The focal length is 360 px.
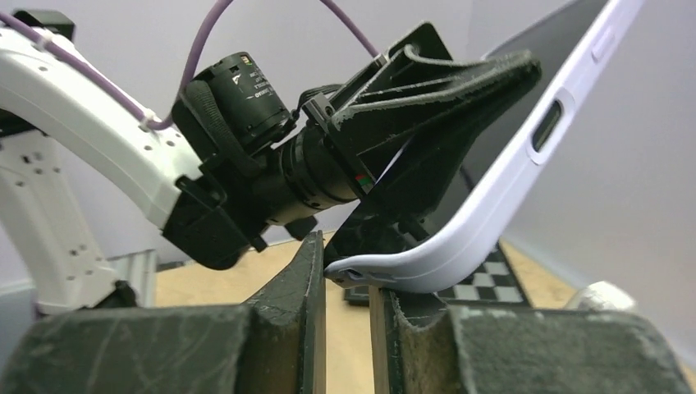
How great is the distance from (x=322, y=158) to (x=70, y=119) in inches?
8.05

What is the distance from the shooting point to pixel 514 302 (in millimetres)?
593

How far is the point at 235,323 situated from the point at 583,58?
0.121m

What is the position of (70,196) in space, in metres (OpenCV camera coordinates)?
(-0.294, -0.006, 0.365)

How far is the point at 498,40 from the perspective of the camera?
29.51 inches

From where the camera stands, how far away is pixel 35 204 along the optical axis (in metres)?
0.337

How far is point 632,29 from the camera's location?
1.714 ft

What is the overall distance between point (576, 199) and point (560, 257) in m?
0.125

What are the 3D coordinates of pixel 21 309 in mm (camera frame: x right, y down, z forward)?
(-547, 177, 579)

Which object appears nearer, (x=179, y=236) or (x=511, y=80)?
(x=511, y=80)

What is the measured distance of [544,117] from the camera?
0.104 m

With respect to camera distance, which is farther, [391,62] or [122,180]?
[122,180]

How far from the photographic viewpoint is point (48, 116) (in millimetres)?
265

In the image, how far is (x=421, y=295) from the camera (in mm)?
99

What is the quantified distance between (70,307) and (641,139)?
0.790 metres

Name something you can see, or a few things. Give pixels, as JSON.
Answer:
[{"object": "dark screen", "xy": [563, 48]}]

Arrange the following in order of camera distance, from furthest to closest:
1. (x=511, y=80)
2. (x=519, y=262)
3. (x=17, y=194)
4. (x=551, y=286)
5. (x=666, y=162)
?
(x=519, y=262) > (x=551, y=286) > (x=666, y=162) > (x=17, y=194) > (x=511, y=80)

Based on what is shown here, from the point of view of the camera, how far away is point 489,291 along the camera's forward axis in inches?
24.13
